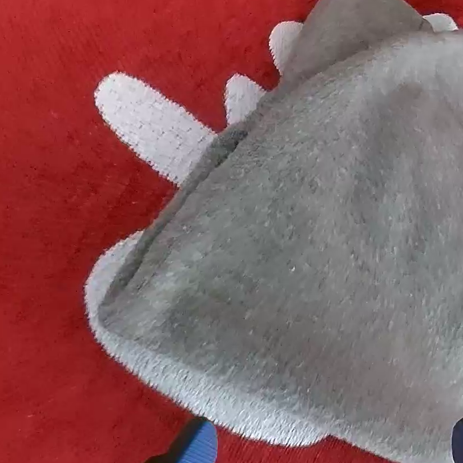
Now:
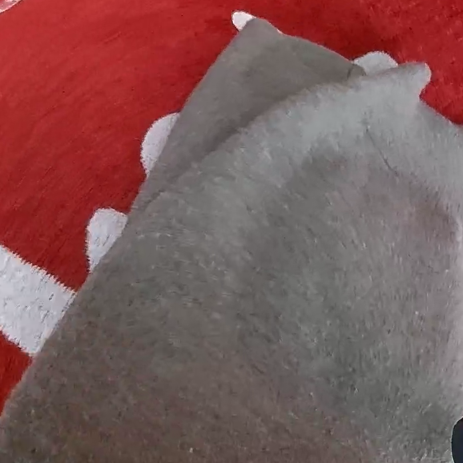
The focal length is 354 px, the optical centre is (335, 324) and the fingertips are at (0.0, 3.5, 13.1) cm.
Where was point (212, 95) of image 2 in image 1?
[330, 15]
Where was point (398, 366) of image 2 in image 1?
[454, 242]
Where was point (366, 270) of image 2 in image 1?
[437, 167]
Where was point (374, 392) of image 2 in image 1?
[436, 259]
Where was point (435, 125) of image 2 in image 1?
out of view
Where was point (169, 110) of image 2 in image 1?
[288, 17]
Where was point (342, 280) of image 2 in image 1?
[423, 168]
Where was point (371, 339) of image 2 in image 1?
[438, 217]
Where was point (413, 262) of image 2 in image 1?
out of view
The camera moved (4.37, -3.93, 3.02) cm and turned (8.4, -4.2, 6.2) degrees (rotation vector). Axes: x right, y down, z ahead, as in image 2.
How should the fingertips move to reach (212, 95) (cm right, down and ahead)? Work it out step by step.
Same point in image 1: (330, 15)
Lens distortion: too large to triangulate
Depth by eye ≈ 12.3 cm
Right of the camera ≈ -5.3 cm
Down from the camera ≈ -10.0 cm
Offset = (right, down, depth) − fingertips = (-5.3, -10.0, 12.3) − (0.0, 3.5, 13.1) = (-5.3, -13.5, -0.8) cm
Between the fingers? no
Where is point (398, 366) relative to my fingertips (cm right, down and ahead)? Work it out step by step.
Same point in image 1: (454, 242)
Lens distortion: too large to triangulate
Depth by eye ≈ 13.2 cm
Right of the camera = (x − centre x) × depth ÷ focal length = (398 − 335) × 13.2 ÷ 354 = 2.3 cm
Down from the camera = (y − centre y) × depth ÷ focal length = (366 − 324) × 13.2 ÷ 354 = 1.6 cm
Offset = (right, down, depth) − fingertips = (2.3, 1.6, 13.2) − (0.0, 3.5, 13.1) = (2.3, -1.9, 0.1) cm
Between the fingers? maybe
